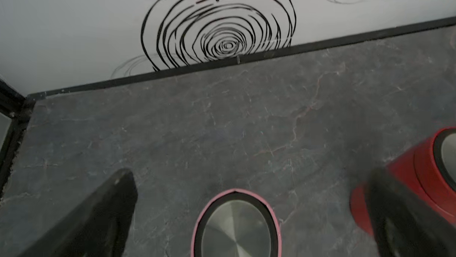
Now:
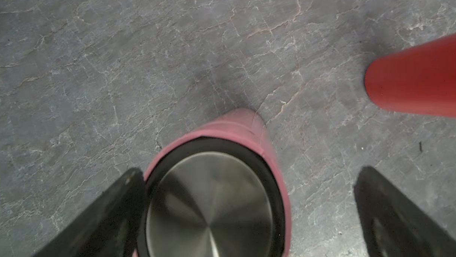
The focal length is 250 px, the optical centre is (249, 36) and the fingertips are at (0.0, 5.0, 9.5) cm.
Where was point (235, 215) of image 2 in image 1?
[251, 236]
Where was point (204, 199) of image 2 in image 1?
[232, 231]
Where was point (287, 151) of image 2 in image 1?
out of view
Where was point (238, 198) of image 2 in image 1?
[252, 227]
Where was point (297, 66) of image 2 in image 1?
[293, 186]
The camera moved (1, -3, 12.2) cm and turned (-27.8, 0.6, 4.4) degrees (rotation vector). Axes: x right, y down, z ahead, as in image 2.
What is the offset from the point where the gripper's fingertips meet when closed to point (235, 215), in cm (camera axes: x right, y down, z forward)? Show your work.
Same point in image 1: (251, 236)
Lens distortion: small
Without the rotation = (251, 236) rotated by (27.8, -0.6, -4.4) degrees = (256, 84)
Disparity in y = 84 − 215 = -131 px
Pixels from centre = 84 − 36 = 48 px
Depth = (focal length × move down − pixels from centre × move ahead) ÷ disparity = (250 × (-3) − 48 × 12.2) ÷ (-131) = (-750 − 585.6) ÷ (-131) = -1335.6 ÷ (-131) = 10.2 cm
Right of the camera ≈ -0.6 cm
Down from the camera ≈ 6.8 cm
Offset = (right, down, depth) − fingertips = (-0.6, 6.8, 10.2) − (0.0, 5.0, 9.5) = (-0.6, 1.8, 0.7) cm
Between the fingers? no
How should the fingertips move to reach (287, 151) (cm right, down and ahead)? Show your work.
Same point in image 1: out of view, so can't triangulate
Estimated depth ≈ 30.6 cm
Right of the camera ≈ 4.6 cm
Down from the camera ≈ 13.2 cm
Offset = (right, down, depth) − fingertips = (4.6, 13.2, 30.6) − (0.0, 5.0, 9.5) = (4.6, 8.2, 21.1) cm
Between the fingers? no
